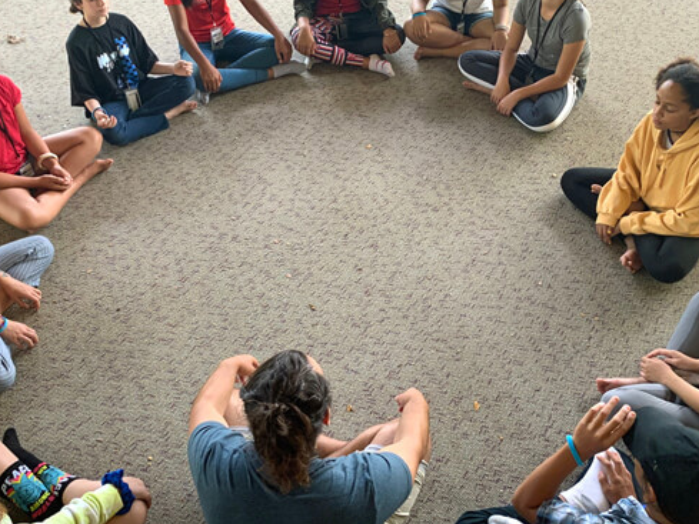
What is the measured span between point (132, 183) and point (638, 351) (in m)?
1.78

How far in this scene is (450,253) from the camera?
2418 millimetres

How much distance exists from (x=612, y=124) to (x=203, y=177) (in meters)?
1.59

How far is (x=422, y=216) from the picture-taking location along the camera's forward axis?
2.54 m

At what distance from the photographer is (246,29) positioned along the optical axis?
11.2 feet

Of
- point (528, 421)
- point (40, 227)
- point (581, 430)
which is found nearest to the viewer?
point (581, 430)

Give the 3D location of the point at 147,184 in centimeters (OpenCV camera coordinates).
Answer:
(-73, -28, 265)

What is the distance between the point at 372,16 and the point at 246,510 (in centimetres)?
246

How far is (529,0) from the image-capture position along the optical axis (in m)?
2.79

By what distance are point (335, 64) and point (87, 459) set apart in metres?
2.00

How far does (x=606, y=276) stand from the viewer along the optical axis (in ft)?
7.75

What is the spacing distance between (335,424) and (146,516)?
0.52 meters

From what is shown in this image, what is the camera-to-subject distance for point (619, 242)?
2.46 meters

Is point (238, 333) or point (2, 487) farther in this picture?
point (238, 333)

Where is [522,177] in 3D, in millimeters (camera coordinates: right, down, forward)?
(628, -307, 2687)

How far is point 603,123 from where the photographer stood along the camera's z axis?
2.90 metres

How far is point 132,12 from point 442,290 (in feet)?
7.27

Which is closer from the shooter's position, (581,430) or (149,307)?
(581,430)

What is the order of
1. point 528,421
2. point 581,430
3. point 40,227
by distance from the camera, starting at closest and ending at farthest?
point 581,430 → point 528,421 → point 40,227

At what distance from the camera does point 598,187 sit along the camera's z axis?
8.20ft

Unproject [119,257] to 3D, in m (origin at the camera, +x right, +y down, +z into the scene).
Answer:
(-0.76, -0.01, 2.39)

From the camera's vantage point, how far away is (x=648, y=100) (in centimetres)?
300

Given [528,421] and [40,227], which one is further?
[40,227]
